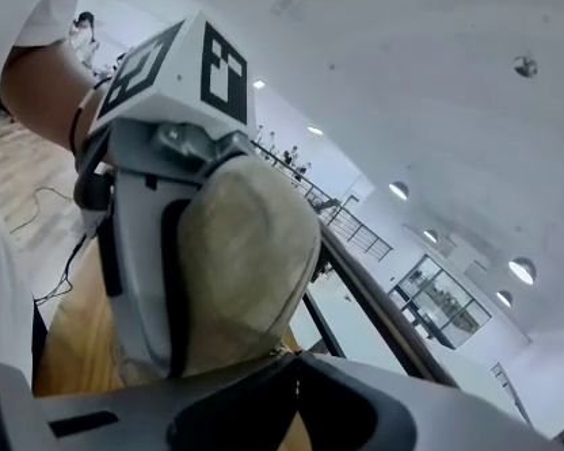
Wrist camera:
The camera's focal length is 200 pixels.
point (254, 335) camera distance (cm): 10
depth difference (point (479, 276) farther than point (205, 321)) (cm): 387
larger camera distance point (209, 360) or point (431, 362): point (431, 362)
